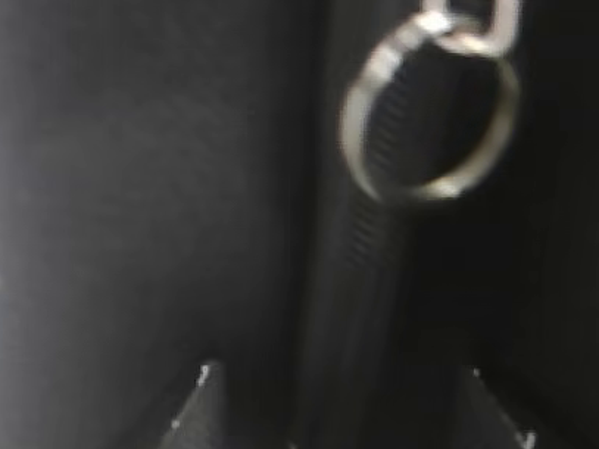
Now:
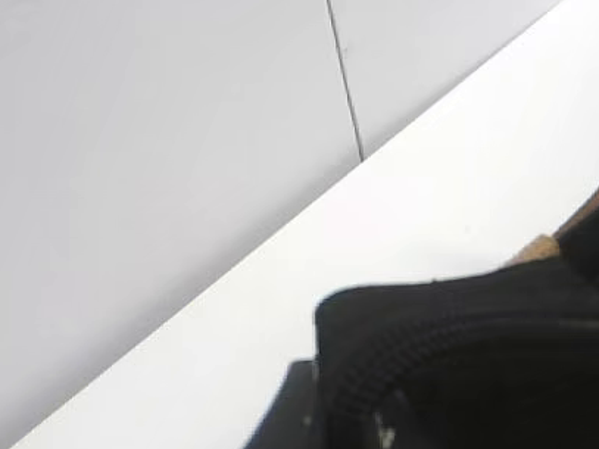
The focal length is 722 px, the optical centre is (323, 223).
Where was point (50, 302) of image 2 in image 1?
out of view
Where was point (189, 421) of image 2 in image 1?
out of view
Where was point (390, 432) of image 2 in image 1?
on the gripper
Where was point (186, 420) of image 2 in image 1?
out of view
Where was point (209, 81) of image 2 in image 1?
out of view
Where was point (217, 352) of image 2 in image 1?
out of view
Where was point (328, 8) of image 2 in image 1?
out of view
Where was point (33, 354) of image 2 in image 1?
out of view
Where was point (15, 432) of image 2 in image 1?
out of view
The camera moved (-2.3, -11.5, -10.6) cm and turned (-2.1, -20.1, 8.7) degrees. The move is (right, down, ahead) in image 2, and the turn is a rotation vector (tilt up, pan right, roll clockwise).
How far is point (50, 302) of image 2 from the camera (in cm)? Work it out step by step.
Same point in image 1: out of view, so can't triangulate
Estimated depth ≈ 42.7 cm
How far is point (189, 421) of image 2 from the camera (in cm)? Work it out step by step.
Same point in image 1: out of view, so can't triangulate
Estimated depth ≈ 38.7 cm
